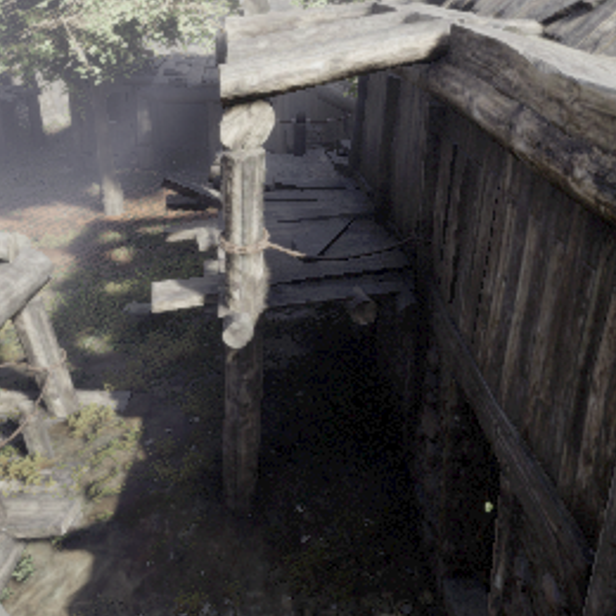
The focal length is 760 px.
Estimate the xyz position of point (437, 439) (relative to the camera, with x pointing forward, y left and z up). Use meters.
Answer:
(8.55, -1.48, -1.42)

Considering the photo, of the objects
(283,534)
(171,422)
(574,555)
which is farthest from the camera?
(171,422)

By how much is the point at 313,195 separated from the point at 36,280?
13.5 feet

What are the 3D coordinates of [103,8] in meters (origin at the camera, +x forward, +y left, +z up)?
(16.42, 4.23, 6.42)

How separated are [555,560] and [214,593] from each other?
519 centimetres

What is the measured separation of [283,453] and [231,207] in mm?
3802

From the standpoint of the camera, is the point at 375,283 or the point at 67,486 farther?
the point at 67,486

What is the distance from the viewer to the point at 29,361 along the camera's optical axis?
11469 mm

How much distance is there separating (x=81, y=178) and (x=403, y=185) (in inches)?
723

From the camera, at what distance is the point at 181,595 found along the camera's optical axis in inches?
370

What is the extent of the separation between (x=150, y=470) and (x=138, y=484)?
210 mm

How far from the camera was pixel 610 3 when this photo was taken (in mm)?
6787

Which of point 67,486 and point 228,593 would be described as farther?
point 67,486

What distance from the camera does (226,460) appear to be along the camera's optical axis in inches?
383

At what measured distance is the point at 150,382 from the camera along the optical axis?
12366mm

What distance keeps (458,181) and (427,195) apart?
104cm

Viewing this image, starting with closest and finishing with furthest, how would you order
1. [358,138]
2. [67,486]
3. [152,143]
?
[67,486], [358,138], [152,143]

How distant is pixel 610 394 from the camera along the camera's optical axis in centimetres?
453

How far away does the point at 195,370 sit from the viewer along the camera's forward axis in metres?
12.6

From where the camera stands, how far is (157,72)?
26619 millimetres

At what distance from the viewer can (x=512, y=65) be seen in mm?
5960

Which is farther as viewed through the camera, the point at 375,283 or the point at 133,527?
the point at 133,527

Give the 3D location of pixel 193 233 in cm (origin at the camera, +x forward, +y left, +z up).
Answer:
(1105, 152, 111)
